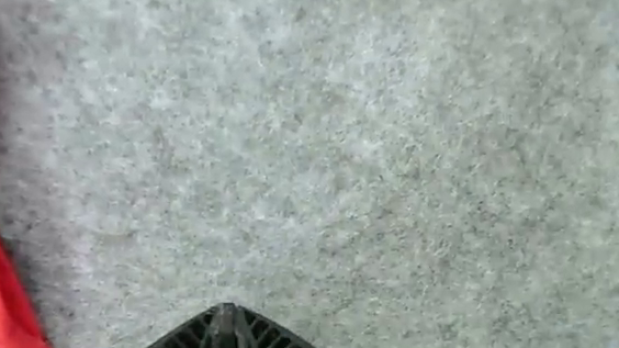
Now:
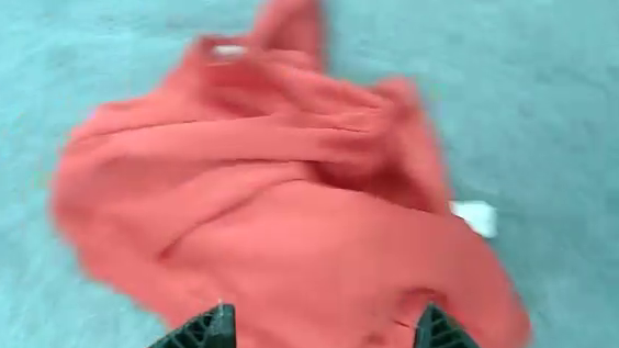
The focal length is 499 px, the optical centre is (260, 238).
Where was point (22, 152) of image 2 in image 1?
out of view
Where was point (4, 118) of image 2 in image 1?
out of view
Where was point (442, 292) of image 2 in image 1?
out of view
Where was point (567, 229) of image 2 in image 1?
out of view
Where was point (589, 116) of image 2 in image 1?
out of view
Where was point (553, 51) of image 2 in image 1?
out of view
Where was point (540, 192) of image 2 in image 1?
out of view
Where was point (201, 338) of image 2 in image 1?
on the gripper
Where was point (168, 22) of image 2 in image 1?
out of view
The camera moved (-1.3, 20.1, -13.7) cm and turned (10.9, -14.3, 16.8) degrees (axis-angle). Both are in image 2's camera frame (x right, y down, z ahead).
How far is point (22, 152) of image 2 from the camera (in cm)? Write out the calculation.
In image 1: out of view, so can't triangulate
Depth ~ 29.4 cm
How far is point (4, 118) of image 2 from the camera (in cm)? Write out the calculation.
In image 1: out of view, so can't triangulate
Depth ~ 29.5 cm
